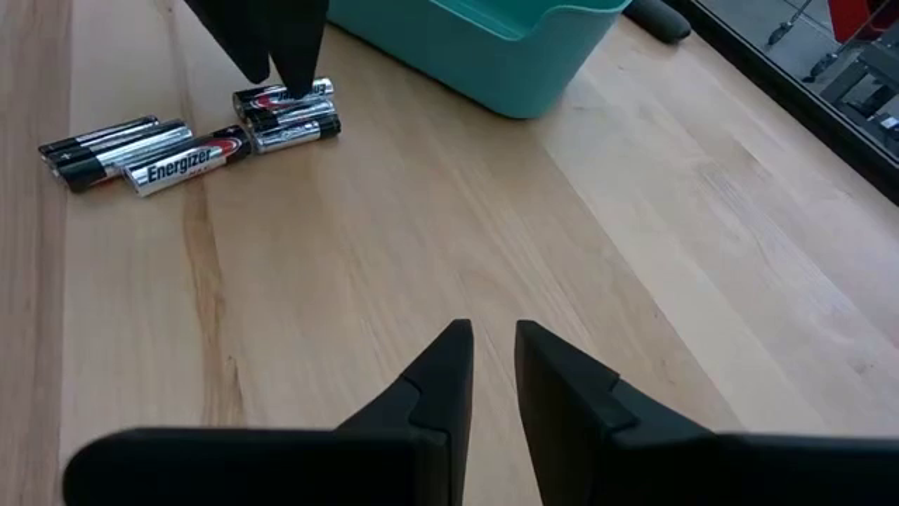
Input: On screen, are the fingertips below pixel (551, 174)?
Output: Yes.
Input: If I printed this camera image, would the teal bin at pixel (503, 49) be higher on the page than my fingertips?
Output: Yes.
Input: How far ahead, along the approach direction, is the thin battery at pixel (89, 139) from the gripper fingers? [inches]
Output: 3.5in.
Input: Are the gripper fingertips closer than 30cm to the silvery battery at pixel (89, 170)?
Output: Yes.
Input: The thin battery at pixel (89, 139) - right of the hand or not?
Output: No.
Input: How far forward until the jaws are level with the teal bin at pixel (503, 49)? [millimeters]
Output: 172mm.
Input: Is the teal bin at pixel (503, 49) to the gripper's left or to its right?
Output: Right.
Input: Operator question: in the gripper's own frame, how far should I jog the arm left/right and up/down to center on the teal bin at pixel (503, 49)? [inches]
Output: 0.7in right, 2.9in up.
